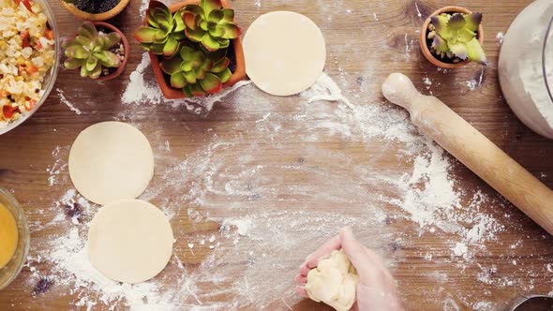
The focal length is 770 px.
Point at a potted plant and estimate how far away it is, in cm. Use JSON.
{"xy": [97, 51], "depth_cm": 99.0}
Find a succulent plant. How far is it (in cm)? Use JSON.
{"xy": [198, 71], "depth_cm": 98.7}
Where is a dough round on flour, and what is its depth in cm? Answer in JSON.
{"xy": [129, 241], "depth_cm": 107.8}
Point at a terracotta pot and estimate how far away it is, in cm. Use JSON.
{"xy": [425, 34], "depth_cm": 105.4}
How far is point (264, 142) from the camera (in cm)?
108.9
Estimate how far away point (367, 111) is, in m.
1.089
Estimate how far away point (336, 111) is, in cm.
108.9
